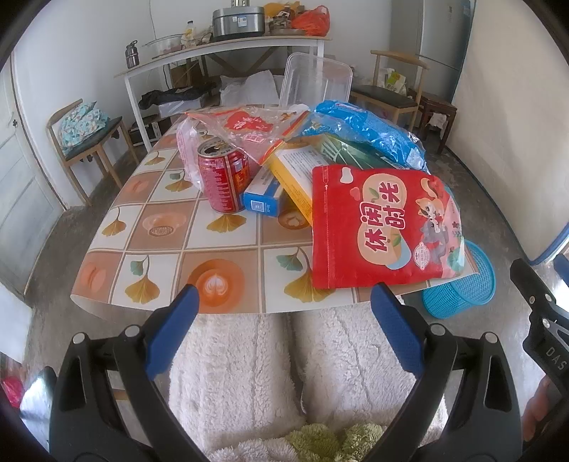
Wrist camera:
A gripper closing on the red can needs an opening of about 6.1 cm.
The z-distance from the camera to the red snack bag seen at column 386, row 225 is 22.0 cm.
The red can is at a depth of 24.5 cm.
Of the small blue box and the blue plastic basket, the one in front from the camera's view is the small blue box.
